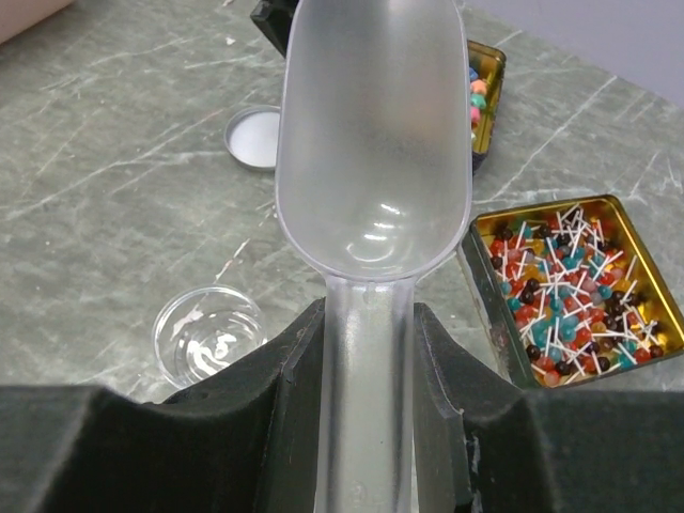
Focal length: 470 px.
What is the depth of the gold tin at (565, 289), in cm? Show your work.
Actual size ≈ 18.4 cm
Edge pixels: (482, 320), (652, 259)
Apparent size = √((652 - 482)² + (320 - 259)²) = 181 px
Distance = focal length × actual size / apparent size = 470 × 18.4 / 181 = 47.8 cm
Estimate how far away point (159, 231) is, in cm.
44.4
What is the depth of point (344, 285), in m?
0.130
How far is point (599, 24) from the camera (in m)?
0.616
